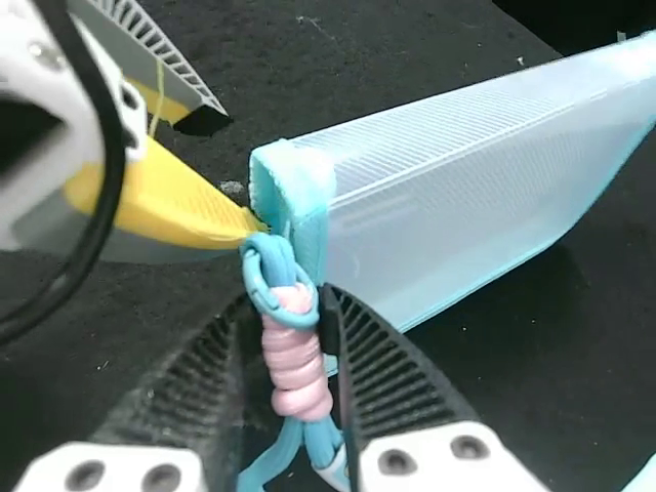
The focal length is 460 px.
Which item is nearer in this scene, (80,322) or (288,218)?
(288,218)

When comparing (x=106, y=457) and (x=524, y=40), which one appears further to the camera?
(x=524, y=40)

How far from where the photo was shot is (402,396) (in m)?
0.087

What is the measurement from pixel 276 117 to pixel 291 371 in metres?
0.232

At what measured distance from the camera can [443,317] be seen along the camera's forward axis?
0.830 feet

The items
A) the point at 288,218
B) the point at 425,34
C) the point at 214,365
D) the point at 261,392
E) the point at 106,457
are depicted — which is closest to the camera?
the point at 106,457

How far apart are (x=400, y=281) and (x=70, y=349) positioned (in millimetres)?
149

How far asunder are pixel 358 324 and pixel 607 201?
299 millimetres

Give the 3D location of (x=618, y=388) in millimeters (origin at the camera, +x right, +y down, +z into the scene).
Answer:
(158, 79, 249)

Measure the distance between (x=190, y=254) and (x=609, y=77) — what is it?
0.191 metres

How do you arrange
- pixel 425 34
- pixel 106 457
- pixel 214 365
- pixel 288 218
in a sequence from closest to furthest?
pixel 106 457, pixel 214 365, pixel 288 218, pixel 425 34

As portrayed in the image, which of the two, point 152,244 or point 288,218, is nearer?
point 152,244

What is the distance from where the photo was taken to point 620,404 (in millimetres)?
244

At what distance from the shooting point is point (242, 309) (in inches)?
4.51

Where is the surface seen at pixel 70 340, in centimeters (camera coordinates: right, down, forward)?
(-11.4, 4.5, 21.0)

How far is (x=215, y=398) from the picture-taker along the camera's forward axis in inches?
3.42

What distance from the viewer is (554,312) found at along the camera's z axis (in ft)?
0.882

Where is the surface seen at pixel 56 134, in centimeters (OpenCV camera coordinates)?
(-4.3, -1.7, 7.6)

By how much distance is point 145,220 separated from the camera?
0.305 ft

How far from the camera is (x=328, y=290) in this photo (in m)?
0.124

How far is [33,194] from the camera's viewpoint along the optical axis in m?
0.081

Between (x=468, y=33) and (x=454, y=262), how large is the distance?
1.017 feet

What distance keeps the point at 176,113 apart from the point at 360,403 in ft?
0.367
